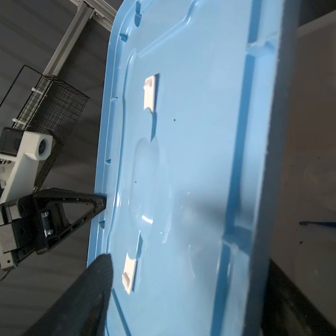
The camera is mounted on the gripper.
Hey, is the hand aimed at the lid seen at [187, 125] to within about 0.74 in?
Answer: No
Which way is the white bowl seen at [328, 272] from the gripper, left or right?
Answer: Right
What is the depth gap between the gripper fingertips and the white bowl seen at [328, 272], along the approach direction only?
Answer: 3.2 in
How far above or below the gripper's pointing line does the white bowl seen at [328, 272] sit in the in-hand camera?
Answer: 5.0 in down
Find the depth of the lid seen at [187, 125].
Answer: 4.8 in
